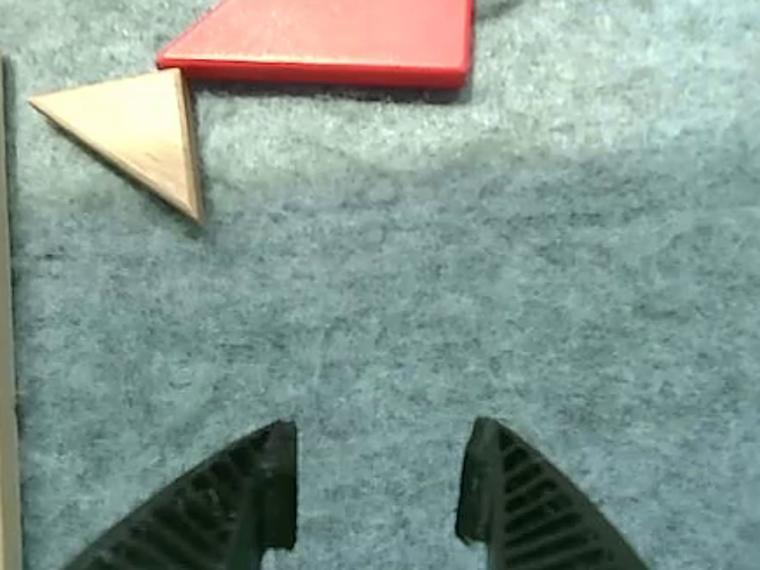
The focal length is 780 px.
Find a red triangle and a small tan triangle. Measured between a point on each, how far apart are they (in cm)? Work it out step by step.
Red triangle: at (363, 0), depth ≈ 17.1 cm
Small tan triangle: at (131, 121), depth ≈ 16.8 cm
Offset in the image plane ≈ 5.6 cm
Depth offset = 17.1 − 16.8 = 0.3 cm
Straight-line distance = √(offset in the image plane² + depth offset²) = √(5.6² + 0.3²) = 5.6 cm
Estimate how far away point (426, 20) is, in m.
0.169
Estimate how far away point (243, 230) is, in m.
0.174
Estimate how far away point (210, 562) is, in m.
0.094
